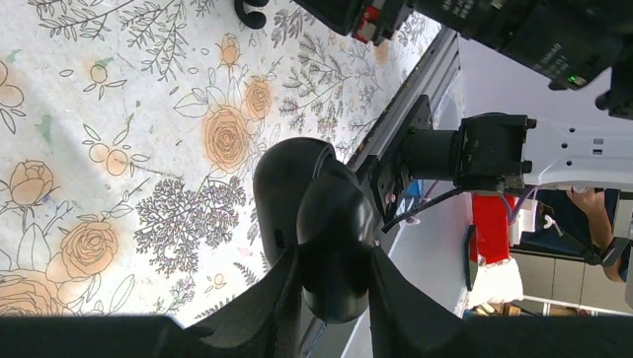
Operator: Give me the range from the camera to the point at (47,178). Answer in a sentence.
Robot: From the viewpoint of this photo, the point at (47,178) is 18.8 cm away.
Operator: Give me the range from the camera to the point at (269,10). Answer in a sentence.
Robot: From the viewpoint of this photo, the point at (269,10) is 30.6 cm away.
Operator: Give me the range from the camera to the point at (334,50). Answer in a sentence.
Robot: From the viewpoint of this photo, the point at (334,50) is 38.7 cm away.
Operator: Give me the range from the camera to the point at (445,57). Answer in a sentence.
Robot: From the viewpoint of this photo, the point at (445,57) is 67.8 cm away.
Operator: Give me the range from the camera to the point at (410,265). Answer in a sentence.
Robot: From the viewpoint of this photo, the point at (410,265) is 59.4 cm away.
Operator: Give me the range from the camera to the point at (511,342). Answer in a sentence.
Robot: From the viewpoint of this photo, the point at (511,342) is 3.2 cm away.
